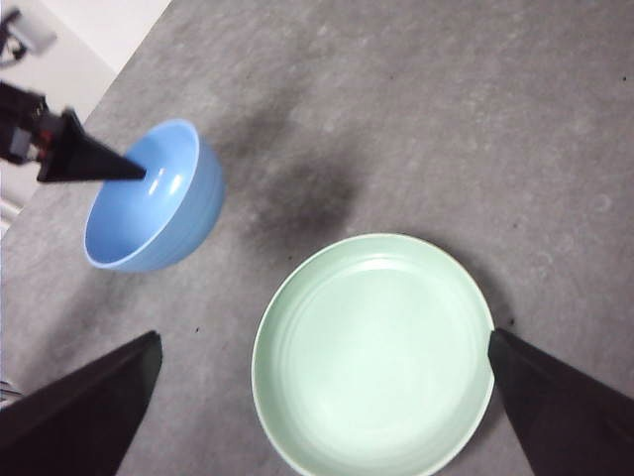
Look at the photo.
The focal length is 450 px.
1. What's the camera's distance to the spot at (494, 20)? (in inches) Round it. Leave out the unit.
19
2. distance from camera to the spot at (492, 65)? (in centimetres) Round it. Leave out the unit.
46
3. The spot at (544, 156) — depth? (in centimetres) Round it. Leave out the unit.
39
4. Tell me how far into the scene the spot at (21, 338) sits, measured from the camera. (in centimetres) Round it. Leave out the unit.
58
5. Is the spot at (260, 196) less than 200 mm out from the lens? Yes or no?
no
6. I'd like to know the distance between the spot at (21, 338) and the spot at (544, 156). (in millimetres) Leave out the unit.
650
